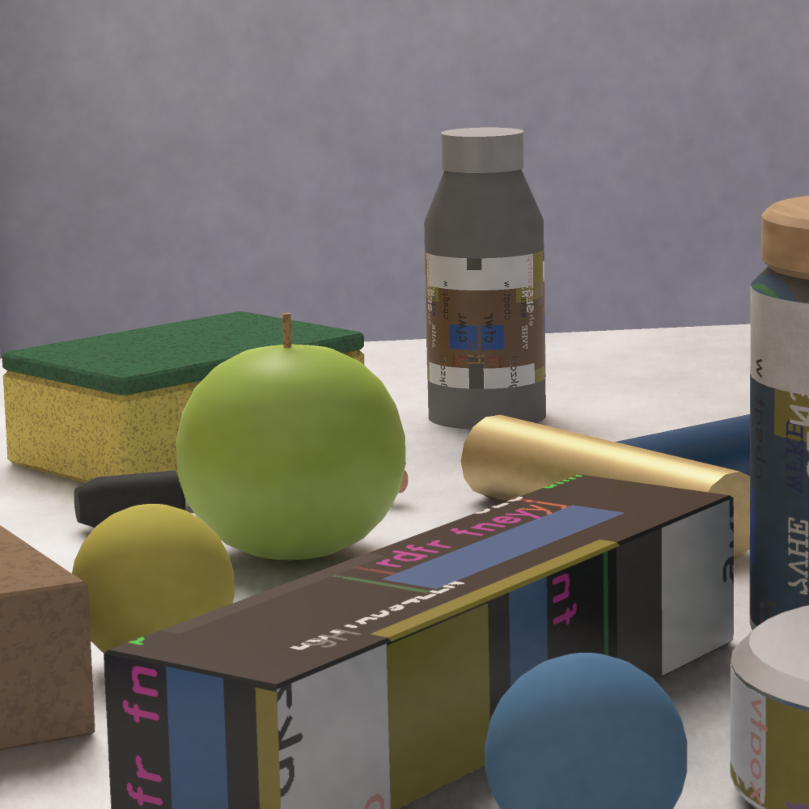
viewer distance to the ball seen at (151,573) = 27 in
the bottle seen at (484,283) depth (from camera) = 39 in
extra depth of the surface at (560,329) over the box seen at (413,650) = 65 in
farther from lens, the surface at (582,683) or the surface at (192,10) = the surface at (192,10)
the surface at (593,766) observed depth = 22 in
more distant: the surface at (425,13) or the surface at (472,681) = the surface at (425,13)
